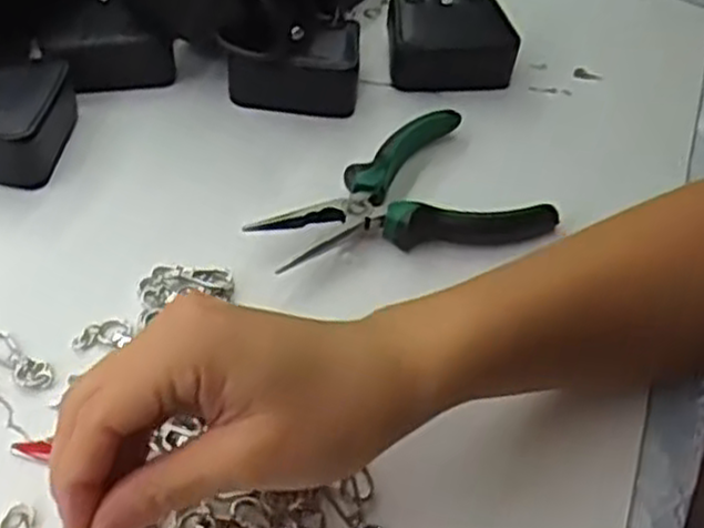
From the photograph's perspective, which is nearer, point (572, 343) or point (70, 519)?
point (70, 519)

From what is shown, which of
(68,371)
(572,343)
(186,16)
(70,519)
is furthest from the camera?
(186,16)

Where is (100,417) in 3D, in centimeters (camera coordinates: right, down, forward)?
(-7.8, 4.8, 26.1)

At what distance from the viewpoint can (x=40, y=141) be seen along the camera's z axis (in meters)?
0.431

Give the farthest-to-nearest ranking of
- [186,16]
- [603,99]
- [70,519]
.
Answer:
[603,99] → [186,16] → [70,519]

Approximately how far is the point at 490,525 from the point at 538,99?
307 millimetres

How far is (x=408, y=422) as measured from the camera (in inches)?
11.53

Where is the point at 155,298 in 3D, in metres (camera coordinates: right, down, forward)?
(-0.092, 0.016, 0.396)

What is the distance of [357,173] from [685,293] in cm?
17.7

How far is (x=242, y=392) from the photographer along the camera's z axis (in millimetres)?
264

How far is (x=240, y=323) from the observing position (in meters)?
0.272

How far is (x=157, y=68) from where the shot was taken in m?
0.510

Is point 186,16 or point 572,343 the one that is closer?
point 572,343

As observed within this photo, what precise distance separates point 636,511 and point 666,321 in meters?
0.079

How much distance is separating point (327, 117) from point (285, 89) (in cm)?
3.1

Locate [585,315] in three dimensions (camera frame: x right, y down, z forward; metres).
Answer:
(0.087, 0.019, 0.323)

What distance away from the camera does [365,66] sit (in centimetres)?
55.0

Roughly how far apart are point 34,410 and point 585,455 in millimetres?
233

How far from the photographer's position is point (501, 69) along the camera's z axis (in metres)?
0.541

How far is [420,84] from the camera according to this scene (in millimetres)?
537

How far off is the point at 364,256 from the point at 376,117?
0.412 feet

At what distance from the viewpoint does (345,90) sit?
1.653 ft

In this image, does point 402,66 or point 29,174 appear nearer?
point 29,174
